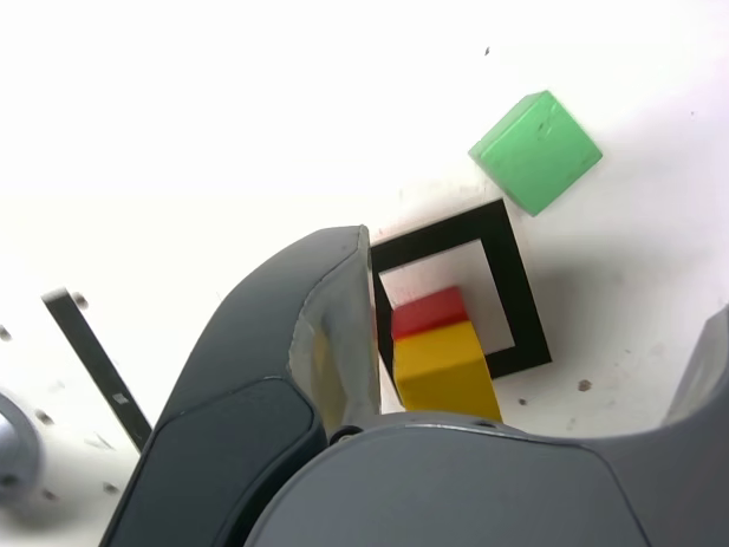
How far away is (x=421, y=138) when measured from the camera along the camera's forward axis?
247 millimetres

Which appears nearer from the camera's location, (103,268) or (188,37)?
(188,37)

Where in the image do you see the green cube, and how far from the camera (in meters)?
(535, 151), 0.205 meters

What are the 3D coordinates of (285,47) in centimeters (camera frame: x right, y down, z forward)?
(-4.1, -11.7, 23.8)

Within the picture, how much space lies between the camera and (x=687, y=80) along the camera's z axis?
0.228m

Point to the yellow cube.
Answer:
[446,368]

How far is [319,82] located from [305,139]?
3.1cm

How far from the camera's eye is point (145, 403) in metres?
0.313

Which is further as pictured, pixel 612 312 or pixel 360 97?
pixel 612 312

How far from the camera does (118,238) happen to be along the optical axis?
27.7 centimetres

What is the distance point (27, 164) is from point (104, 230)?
0.185 ft

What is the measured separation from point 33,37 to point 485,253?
0.897ft

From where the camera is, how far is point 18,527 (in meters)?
0.358

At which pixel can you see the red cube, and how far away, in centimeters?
(429, 311), 25.5 centimeters

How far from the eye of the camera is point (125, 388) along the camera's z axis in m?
0.310

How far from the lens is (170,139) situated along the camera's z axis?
25.7 centimetres

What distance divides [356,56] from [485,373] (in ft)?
0.558

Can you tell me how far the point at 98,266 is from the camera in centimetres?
28.4

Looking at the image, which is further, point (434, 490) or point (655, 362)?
point (655, 362)

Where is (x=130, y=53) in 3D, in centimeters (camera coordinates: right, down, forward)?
(-12.5, -11.8, 24.5)
